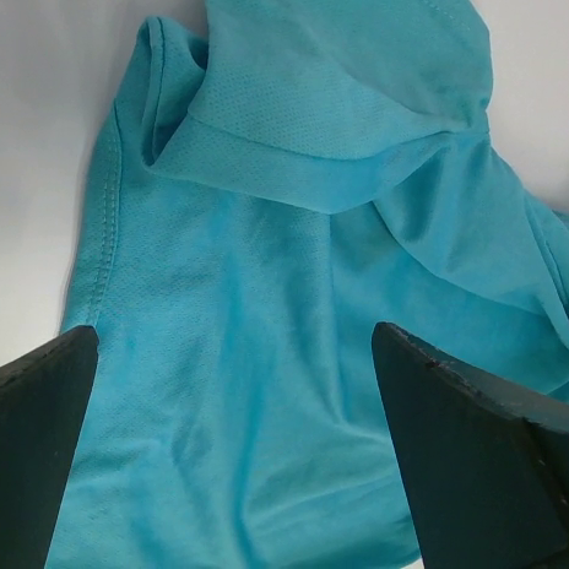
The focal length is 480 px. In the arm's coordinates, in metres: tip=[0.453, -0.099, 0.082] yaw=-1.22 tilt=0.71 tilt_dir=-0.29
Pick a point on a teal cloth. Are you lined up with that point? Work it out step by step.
Teal cloth: at (301, 185)
Spot straight below the gripper: (161, 274)
Error right in the picture: about 0.051 m
Error up in the picture: about 0.037 m
Picture right, in the arm's axes = (cos(yaw), sin(yaw)) = (cos(-1.22), sin(-1.22)) = (0.344, -0.939)
Picture up, in the arm's axes = (-sin(yaw), cos(yaw)) = (0.939, 0.344)
Move = error right * picture right + error up * picture up = 0.051 * (0.344, -0.939) + 0.037 * (0.939, 0.344) = (0.052, -0.035) m
New position = tip + move = (0.453, -0.099) + (0.052, -0.035) = (0.505, -0.134) m
Distance to move = sqrt(0.052^2 + (-0.035)^2) = 0.063 m
Lined up (within 0.02 m)? 0.063 >= 0.02, so no
